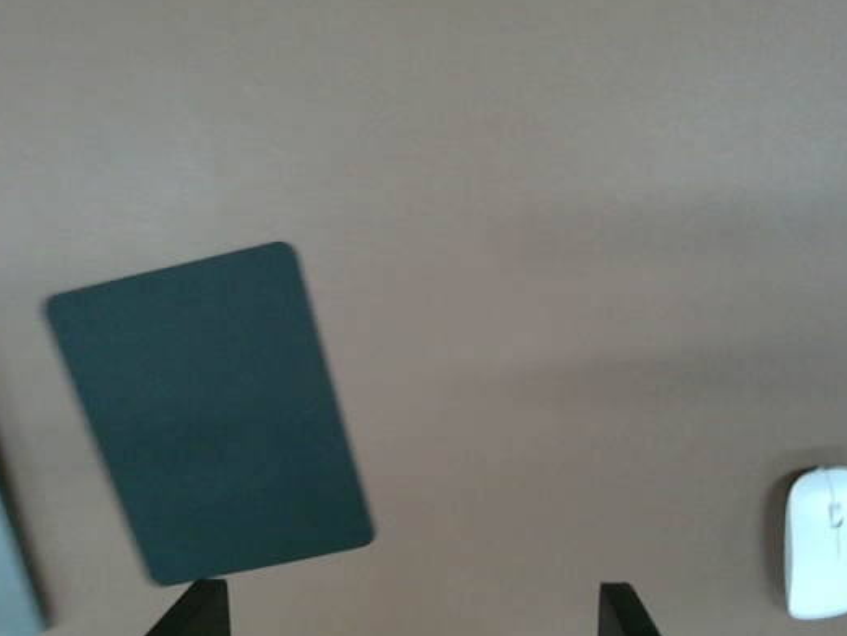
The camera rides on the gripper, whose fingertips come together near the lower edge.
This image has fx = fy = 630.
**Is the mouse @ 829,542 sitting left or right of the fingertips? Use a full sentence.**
In this image, the mouse @ 829,542 sits on the gripper's right.

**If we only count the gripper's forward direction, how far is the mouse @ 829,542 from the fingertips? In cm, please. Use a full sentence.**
The mouse @ 829,542 lies ahead of the gripper tips, along the gripper axis, by 24.5 centimetres.

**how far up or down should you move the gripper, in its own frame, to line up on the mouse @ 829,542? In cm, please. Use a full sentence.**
In the end effector's frame, the vertical correction needed to align with the mouse @ 829,542 is 6.8 centimetres down.

